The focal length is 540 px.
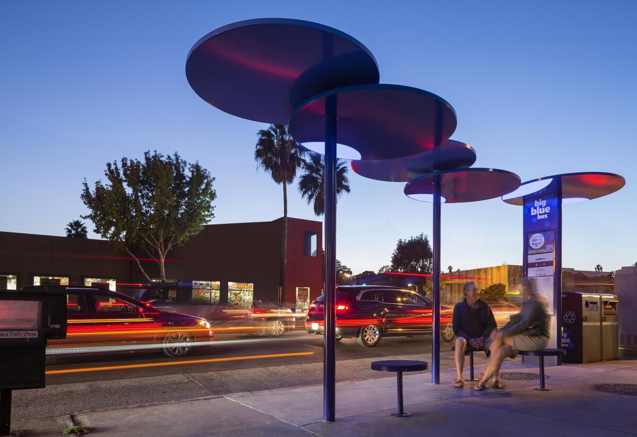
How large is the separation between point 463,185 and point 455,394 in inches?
137

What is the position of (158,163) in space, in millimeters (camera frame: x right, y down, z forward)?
(-8900, -3095, 29859)

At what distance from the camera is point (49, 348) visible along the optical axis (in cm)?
1070

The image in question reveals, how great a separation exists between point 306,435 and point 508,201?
26.4 ft

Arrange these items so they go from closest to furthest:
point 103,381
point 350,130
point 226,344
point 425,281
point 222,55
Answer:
point 222,55 < point 350,130 < point 103,381 < point 226,344 < point 425,281

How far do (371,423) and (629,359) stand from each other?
8.44 meters

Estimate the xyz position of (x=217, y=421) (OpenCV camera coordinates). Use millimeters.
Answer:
(-1116, 2241, 5906)

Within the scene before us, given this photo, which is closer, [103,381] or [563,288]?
[103,381]

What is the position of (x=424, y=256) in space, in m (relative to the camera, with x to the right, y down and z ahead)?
(15.64, 5.61, 79.06)

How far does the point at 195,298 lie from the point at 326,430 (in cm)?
1173

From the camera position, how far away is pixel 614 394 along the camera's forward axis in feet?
24.2

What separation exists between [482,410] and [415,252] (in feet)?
245

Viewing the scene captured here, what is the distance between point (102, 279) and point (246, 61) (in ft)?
111

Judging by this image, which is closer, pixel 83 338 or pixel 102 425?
pixel 102 425

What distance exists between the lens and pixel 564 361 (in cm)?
1096

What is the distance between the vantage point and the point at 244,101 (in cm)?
689

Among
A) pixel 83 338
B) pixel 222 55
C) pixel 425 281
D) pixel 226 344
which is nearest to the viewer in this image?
pixel 222 55

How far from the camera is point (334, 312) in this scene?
6016mm

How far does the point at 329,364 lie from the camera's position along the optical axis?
19.8 ft

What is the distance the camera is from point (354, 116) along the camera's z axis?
6.40 m

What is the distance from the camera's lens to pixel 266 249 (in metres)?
33.4

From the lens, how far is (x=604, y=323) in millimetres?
11234

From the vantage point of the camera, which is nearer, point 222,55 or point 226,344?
point 222,55
